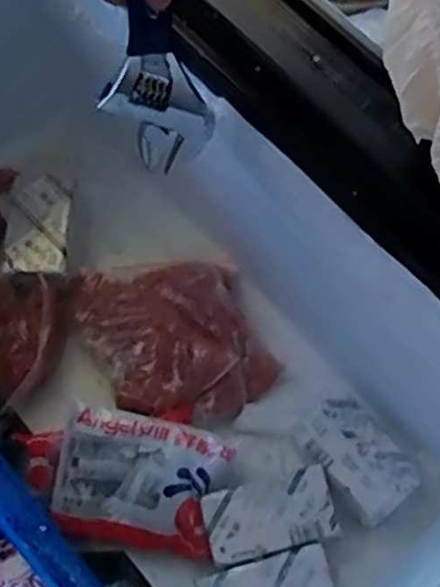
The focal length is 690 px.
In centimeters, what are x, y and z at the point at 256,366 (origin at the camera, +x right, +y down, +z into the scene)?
(3.9, 7.7, 72.4)

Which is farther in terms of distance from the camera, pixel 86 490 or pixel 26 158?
pixel 26 158

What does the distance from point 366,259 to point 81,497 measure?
38.1 cm

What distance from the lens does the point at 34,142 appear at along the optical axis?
2.744ft

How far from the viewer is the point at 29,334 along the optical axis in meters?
0.73

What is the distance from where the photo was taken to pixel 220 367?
0.70m

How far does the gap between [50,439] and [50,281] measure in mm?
170

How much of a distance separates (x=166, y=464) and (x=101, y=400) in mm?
134

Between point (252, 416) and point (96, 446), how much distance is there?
15.8 cm

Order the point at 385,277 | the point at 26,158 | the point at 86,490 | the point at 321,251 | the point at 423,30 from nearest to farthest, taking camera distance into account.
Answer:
the point at 423,30
the point at 385,277
the point at 321,251
the point at 86,490
the point at 26,158

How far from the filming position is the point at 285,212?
21.52 inches

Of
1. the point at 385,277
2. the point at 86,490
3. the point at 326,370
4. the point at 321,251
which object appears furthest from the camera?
the point at 326,370

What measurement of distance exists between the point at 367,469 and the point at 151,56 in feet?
1.33

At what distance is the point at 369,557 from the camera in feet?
2.10

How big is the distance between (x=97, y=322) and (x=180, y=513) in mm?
214

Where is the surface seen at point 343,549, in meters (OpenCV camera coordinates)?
(0.121, 0.250, 0.660)

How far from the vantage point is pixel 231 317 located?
72.6cm

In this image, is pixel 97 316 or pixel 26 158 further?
pixel 26 158

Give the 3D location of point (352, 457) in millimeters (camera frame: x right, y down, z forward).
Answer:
(125, 155, 638)

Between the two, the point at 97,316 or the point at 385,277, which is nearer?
the point at 385,277

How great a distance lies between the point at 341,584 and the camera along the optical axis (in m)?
0.63

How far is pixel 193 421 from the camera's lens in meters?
0.69

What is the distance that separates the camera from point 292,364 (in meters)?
0.75
